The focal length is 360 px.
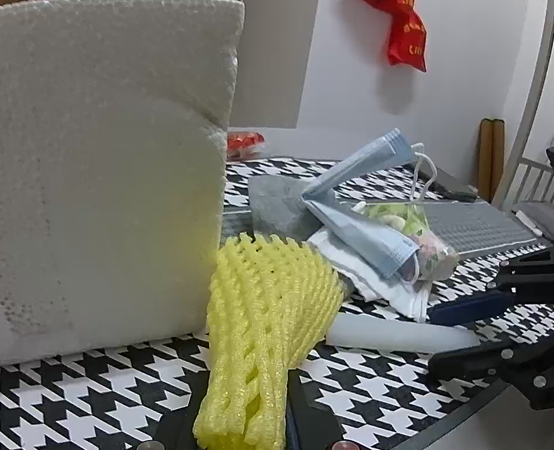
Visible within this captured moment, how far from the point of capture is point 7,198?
10.4 cm

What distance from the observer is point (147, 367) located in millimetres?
161

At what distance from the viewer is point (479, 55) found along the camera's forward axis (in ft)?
5.628

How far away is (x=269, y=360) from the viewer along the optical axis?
0.091 metres

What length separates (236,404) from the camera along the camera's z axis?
0.075 meters

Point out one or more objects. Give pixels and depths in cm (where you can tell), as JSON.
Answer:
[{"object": "yellow foam net", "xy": [264, 342]}, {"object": "foam block", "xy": [27, 186], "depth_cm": 10.6}]

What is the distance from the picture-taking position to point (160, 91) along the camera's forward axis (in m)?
0.116

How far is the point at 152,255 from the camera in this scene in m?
0.147

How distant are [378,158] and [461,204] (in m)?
0.299

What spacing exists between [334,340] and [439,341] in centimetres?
7.2

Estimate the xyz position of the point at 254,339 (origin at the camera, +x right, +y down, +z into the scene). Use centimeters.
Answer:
(-0.6, 3.2, 9.7)

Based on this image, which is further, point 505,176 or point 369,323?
point 505,176

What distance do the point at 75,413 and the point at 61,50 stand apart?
14.9cm

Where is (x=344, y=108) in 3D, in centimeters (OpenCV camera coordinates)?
(30.1, -52.5, 153.3)

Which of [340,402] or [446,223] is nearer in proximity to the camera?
[340,402]

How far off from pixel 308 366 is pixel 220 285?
84mm

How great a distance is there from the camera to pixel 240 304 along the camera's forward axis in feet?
0.374

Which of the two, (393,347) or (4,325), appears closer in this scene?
(4,325)
